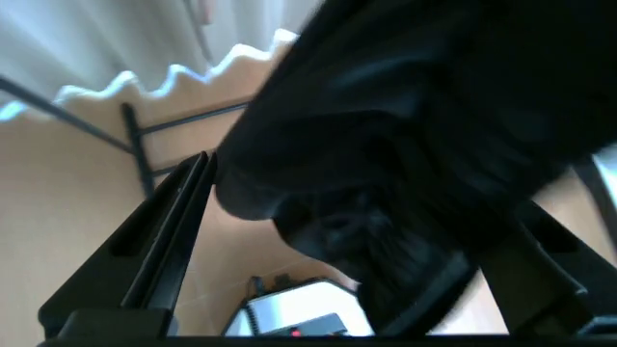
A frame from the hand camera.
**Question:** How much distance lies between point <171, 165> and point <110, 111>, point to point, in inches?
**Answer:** 11.8 inches

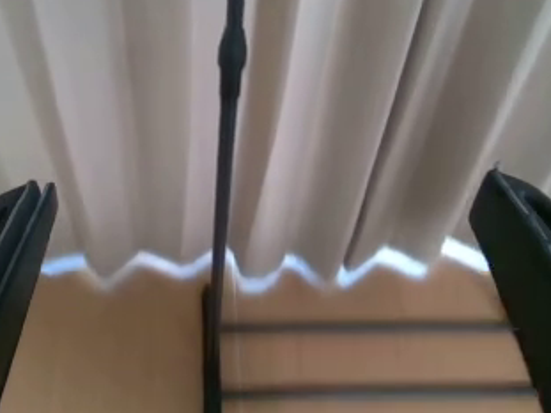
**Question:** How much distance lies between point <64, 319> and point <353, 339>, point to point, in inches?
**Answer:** 27.7 inches

